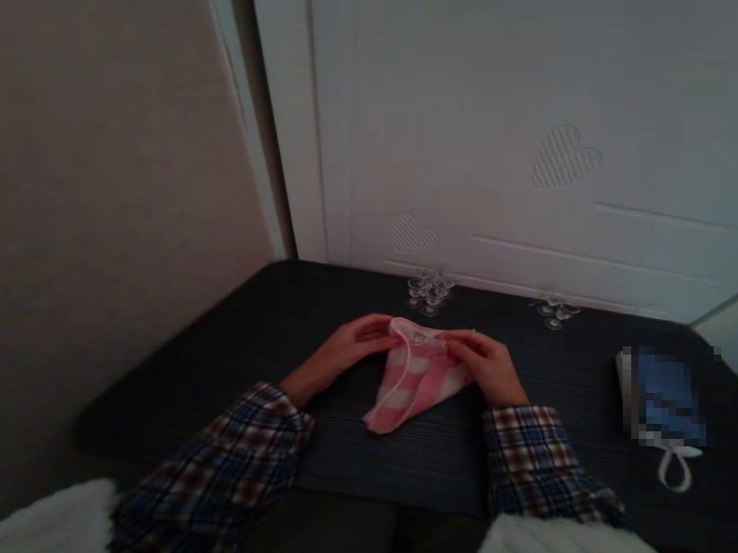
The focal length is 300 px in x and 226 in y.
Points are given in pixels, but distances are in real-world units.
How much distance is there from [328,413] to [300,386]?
6.7 cm

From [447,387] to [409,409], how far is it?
58mm

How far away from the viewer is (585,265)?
1.312 ft

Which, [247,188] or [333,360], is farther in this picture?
[247,188]

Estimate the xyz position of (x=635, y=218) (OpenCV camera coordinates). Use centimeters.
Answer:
(35.7, -10.5, 33.4)

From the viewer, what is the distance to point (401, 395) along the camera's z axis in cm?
32.4

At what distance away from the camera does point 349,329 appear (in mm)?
355

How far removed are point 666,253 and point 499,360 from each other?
33.4 centimetres

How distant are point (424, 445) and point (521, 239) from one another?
0.367 metres

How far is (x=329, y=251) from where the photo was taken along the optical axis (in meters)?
0.557

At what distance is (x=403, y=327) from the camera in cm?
35.7

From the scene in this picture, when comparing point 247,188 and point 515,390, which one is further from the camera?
point 247,188

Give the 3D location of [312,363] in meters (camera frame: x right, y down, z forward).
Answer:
(-0.055, 0.118, 0.325)

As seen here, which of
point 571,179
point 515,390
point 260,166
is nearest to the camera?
point 515,390

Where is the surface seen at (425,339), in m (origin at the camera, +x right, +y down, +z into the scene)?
(0.067, 0.101, 0.352)

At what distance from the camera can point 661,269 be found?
0.369 meters

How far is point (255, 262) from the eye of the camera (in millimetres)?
537

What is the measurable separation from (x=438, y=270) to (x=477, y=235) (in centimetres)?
10.3

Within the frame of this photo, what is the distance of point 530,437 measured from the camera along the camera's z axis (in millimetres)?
247

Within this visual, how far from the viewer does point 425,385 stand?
338 mm

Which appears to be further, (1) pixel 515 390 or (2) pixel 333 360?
(2) pixel 333 360

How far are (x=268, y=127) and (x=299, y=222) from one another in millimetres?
176

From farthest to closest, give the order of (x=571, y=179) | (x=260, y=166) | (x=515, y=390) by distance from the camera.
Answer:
(x=260, y=166) > (x=571, y=179) > (x=515, y=390)
